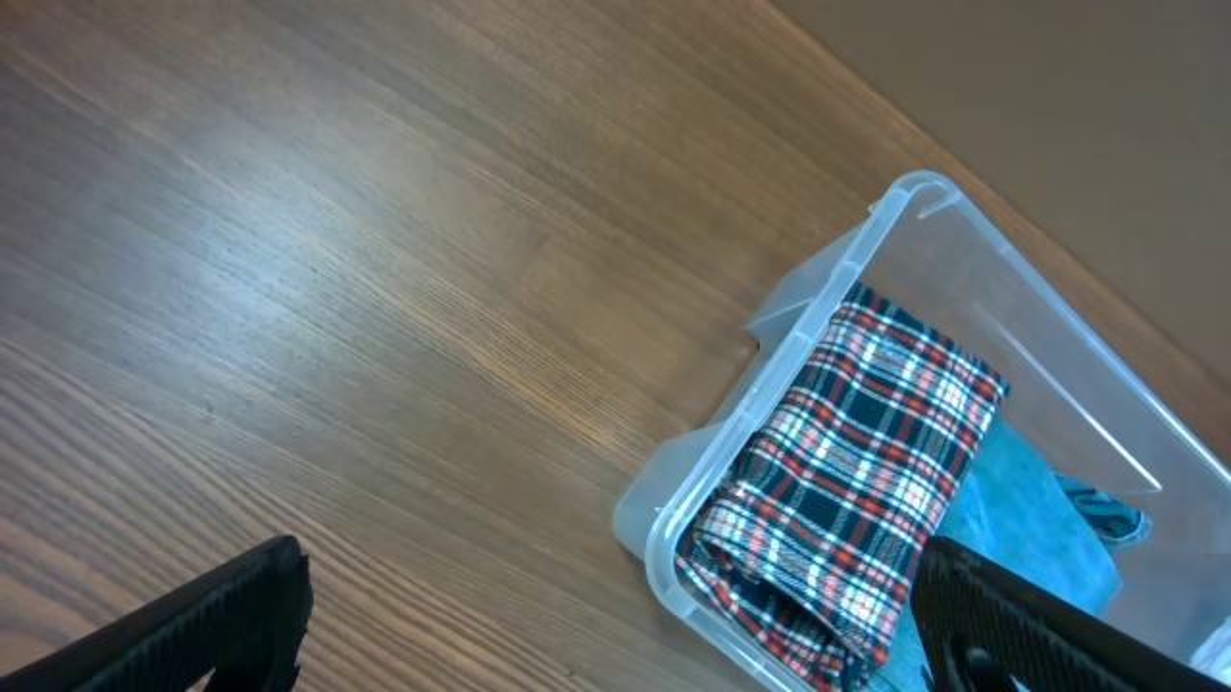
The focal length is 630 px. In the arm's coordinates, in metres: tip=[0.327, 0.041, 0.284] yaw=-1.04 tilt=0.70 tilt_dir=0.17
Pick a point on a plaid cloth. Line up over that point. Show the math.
Plaid cloth: pixel (814, 525)
Going straight down, the gripper lands at: (471, 491)
Error right in the picture: about 0.192 m
Error up in the picture: about -0.017 m
Picture right, in the arm's axes = (cos(yaw), sin(yaw)) = (cos(-1.04), sin(-1.04)) = (0.506, -0.862)
Picture up, in the arm's axes = (-sin(yaw), cos(yaw)) = (0.862, 0.506)
Move = error right * picture right + error up * picture up = 0.192 * (0.506, -0.862) + (-0.017) * (0.862, 0.506) = (0.082, -0.174) m
Target = tip + move = (0.327, 0.041) + (0.082, -0.174) = (0.409, -0.133) m
Distance to move = sqrt(0.082^2 + (-0.174)^2) = 0.192 m
Lined up to begin with (within 0.02 m)? 0.192 >= 0.02, so no
